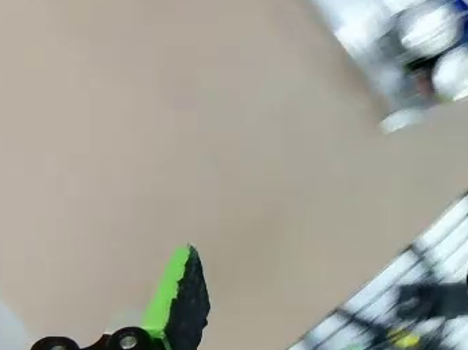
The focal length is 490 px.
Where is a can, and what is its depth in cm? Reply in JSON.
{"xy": [459, 76], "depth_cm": 46.2}
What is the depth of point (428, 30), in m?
0.454
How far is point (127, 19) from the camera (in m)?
0.522
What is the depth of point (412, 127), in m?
0.584
